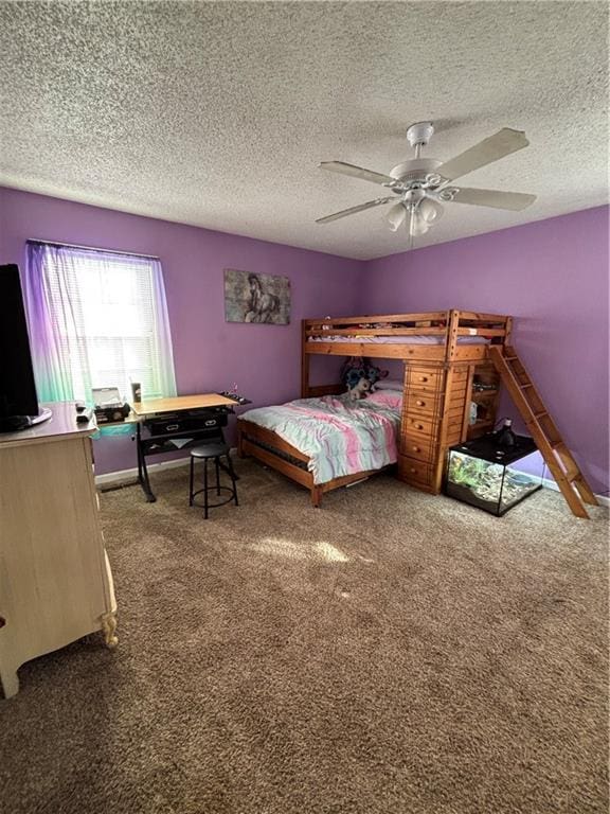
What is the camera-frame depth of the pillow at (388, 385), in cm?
432.8
